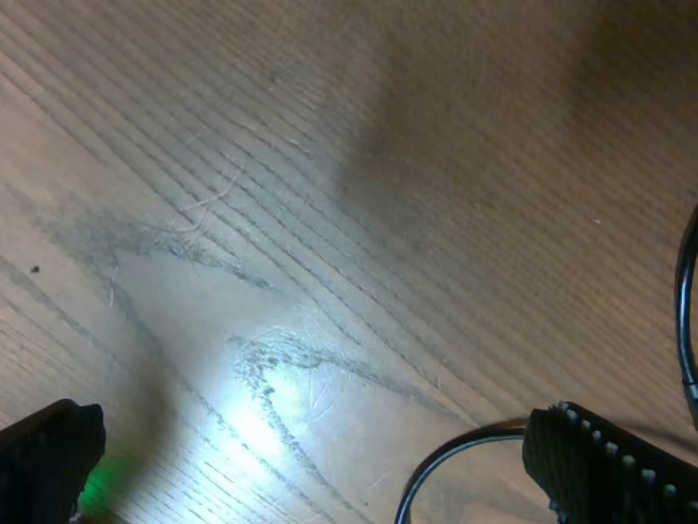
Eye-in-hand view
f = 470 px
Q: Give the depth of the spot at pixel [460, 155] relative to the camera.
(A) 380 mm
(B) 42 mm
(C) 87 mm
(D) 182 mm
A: D
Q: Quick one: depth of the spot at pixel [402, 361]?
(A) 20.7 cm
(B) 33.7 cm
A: A
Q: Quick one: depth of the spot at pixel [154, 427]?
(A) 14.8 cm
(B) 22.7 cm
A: B
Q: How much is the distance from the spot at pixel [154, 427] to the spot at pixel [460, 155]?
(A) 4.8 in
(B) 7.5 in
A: B
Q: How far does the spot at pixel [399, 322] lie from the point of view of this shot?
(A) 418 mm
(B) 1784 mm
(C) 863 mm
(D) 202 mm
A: D
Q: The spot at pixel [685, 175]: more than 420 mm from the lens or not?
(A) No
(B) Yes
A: A
